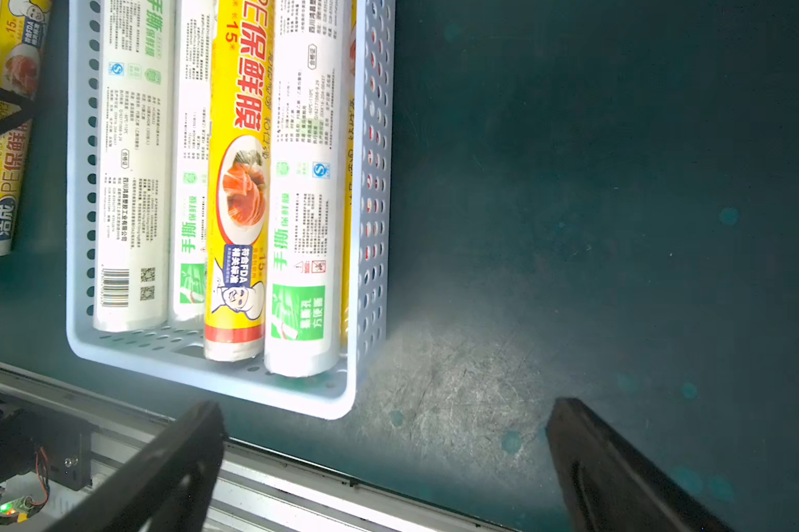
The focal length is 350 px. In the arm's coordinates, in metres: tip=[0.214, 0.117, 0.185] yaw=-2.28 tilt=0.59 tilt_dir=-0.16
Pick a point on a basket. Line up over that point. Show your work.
Basket: at (163, 353)
Where the gripper would land: (454, 309)
Gap right in the image ≈ -0.206 m
Gap up in the image ≈ -0.033 m
Image right, in the arm's axes = (cos(yaw), sin(yaw)) = (cos(-2.28), sin(-2.28)) = (-0.651, -0.759)
Image up, in the arm's axes = (-sin(yaw), cos(yaw)) = (0.759, -0.651)
Move = gap right · image right + gap up · image up = -0.206 · (-0.651, -0.759) + (-0.033) · (0.759, -0.651) = (0.109, 0.178) m
Target = tip + move = (0.214, 0.117) + (0.109, 0.178) = (0.323, 0.295) m
Length of the move = √(0.109² + 0.178²) = 0.209 m
Lined up already (within 0.02 m)? 0.209 ≥ 0.02, so no
